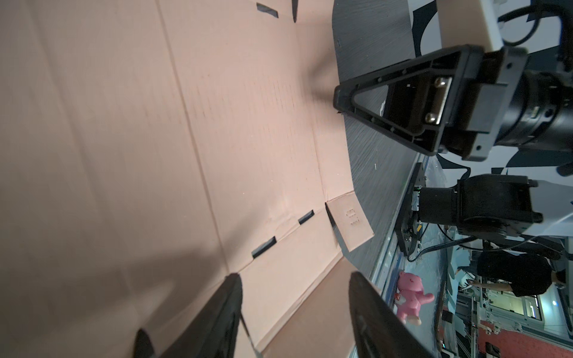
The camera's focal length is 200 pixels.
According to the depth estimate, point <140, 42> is 0.085 m from the camera.
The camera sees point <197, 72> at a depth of 0.102 m.
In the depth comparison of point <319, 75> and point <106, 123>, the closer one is point <106, 123>.
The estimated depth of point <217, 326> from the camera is 0.069 m.
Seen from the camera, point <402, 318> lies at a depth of 0.280 m.
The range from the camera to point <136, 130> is 0.084 m.
